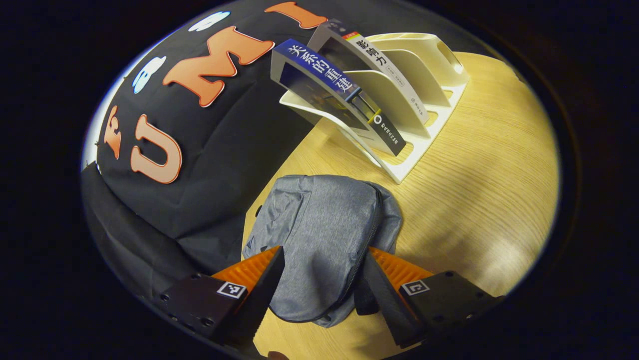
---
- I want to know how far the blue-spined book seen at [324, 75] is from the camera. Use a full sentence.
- The distance between the lens and the blue-spined book seen at [324, 75] is 14.5 cm.
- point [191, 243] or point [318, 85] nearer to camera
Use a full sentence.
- Comparing how far point [191, 243] and point [318, 85] are from the camera, the nearer is point [318, 85].
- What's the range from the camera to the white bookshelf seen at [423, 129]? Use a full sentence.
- The photo places the white bookshelf seen at [423, 129] at a depth of 19.3 cm.
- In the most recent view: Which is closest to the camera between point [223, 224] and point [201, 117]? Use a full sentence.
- Of the two, point [223, 224] and point [201, 117], the one nearest the camera is point [201, 117].
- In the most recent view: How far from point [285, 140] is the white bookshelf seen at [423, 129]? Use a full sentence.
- distance from the white bookshelf seen at [423, 129] to point [285, 140] is roughly 54.0 cm
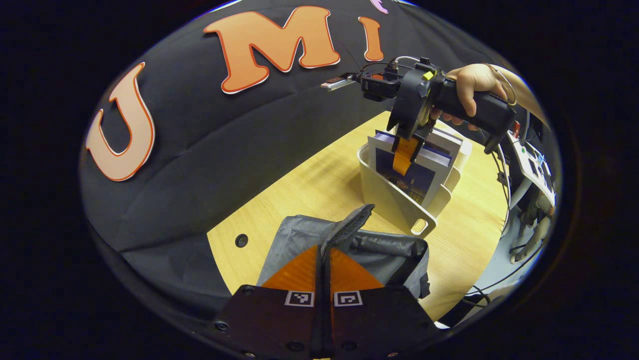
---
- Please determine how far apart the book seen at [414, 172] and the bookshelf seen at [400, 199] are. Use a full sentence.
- The vector from the book seen at [414, 172] to the bookshelf seen at [400, 199] has a length of 7.5 cm.
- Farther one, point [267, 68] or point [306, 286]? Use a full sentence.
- Between point [267, 68] and point [306, 286], the more distant from the lens is point [267, 68].
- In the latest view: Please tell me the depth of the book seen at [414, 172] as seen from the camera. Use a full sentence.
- The range from the camera to the book seen at [414, 172] is 25.9 cm.
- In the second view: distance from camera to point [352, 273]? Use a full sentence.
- Along the camera's viewing axis, point [352, 273] is 8.8 cm out.
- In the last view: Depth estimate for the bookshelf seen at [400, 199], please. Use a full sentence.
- Looking through the camera, the bookshelf seen at [400, 199] is about 30.3 cm away.
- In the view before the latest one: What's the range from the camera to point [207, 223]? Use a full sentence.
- As far as I can tell, point [207, 223] is 67.0 cm from the camera.
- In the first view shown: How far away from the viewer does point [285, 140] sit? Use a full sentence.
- The distance between the lens and point [285, 140] is 63.1 cm.
